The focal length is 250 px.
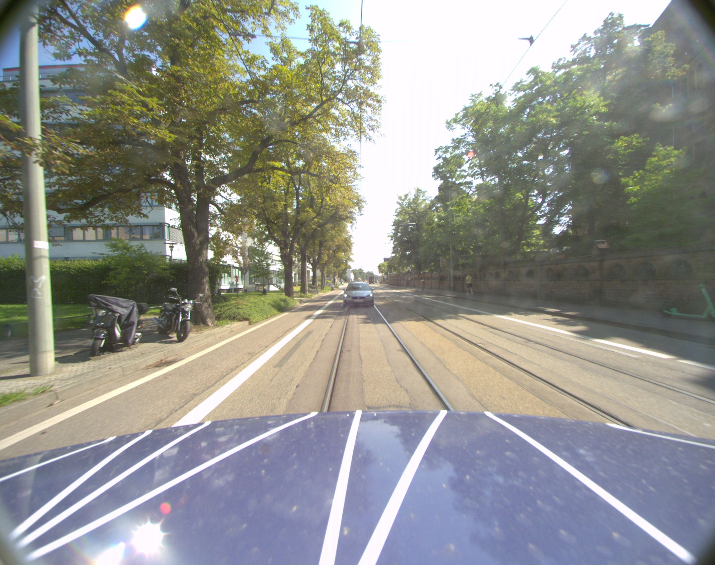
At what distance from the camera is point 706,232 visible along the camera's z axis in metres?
7.52

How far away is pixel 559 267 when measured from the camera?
43.0 ft

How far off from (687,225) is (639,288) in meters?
3.41

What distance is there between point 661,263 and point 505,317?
515cm

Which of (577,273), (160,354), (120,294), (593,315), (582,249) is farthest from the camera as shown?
(582,249)

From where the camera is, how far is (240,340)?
25.4 feet

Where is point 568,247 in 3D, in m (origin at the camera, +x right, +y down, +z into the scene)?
(15.79, -2.82, 18.88)

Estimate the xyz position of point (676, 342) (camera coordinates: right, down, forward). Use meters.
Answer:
(7.93, 1.43, 6.26)

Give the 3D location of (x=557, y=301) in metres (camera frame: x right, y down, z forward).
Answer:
(10.44, 0.87, 13.24)

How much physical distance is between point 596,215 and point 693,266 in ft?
44.1

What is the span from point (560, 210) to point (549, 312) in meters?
13.8

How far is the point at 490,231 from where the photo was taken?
18667 mm

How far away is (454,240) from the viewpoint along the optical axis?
2203 centimetres

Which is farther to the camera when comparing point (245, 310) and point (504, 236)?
point (504, 236)

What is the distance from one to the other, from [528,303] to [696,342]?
8.66 meters

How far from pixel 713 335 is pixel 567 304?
6.51 m

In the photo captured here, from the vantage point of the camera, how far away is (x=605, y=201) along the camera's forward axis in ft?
55.8

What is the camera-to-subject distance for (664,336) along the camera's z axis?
21.4 feet

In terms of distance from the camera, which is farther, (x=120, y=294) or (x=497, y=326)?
(x=120, y=294)

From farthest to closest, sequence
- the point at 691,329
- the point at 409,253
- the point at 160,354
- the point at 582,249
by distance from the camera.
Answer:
the point at 409,253
the point at 582,249
the point at 691,329
the point at 160,354

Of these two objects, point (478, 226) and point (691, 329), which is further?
point (478, 226)

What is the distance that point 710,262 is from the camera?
7423 mm

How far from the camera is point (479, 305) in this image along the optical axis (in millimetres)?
15463
